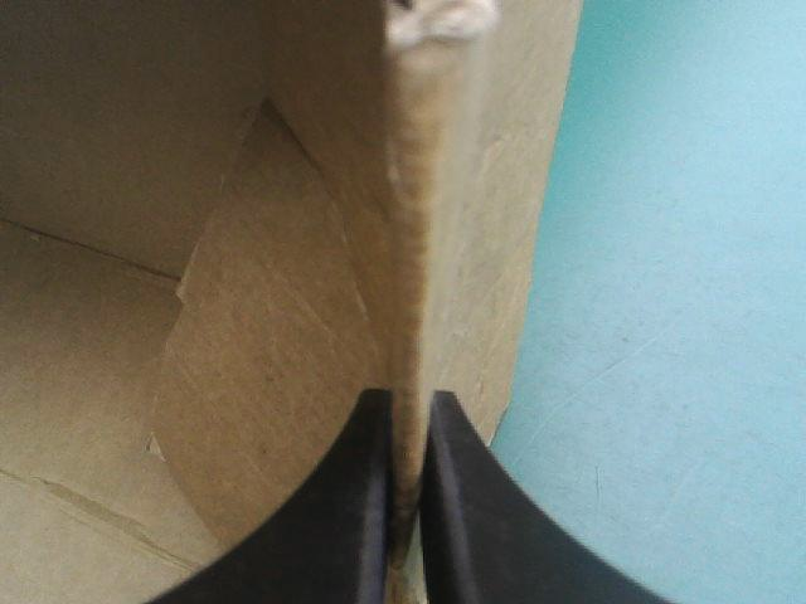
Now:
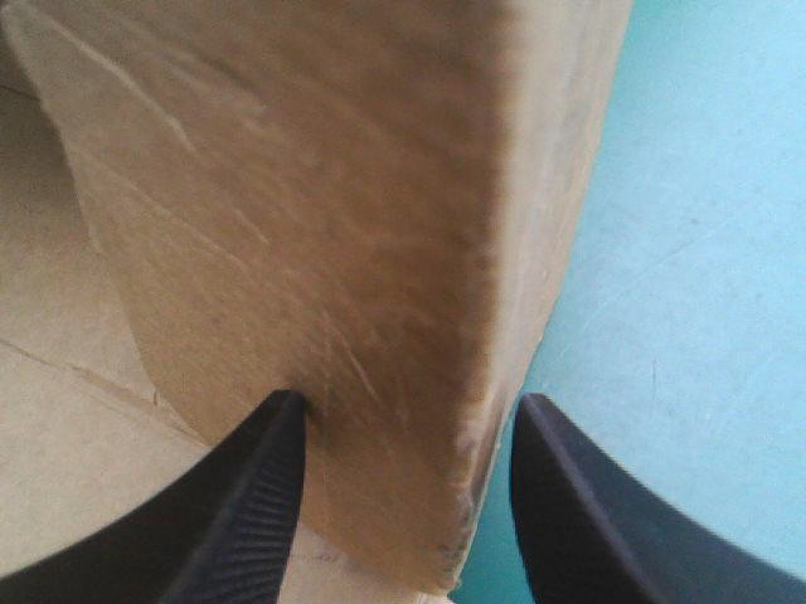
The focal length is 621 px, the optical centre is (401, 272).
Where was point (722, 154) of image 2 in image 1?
[645, 280]
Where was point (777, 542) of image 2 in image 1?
out of view
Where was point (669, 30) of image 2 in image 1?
[595, 175]
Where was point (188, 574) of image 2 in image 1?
on the gripper
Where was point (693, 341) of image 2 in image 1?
[630, 449]
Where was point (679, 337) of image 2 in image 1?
[617, 445]
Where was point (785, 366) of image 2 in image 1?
[711, 471]
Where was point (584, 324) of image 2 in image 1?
[534, 434]
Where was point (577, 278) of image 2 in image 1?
[526, 391]
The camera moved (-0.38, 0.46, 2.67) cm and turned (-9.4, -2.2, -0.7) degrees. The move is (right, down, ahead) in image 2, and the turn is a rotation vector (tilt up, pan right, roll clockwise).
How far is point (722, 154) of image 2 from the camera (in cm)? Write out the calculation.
Same point in image 1: (645, 280)
Lens distortion: small
Without the rotation = (645, 280) rotated by (9.4, 2.2, 0.7) degrees = (676, 180)
Shift in x = 676 - 722 = -46 px
Pixels from centre = 676 - 401 = 275 px
Depth = (focal length × move right - pixels from centre × move ahead) / shift = (621 × (-0.38) - 275 × 2.67) / (-46) = (-235.98 - 734.25) / (-46) = -970.23 / (-46) = 21.1 cm
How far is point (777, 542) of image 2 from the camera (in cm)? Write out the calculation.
Same point in image 1: out of view, so can't triangulate
Depth ≈ 17.4 cm
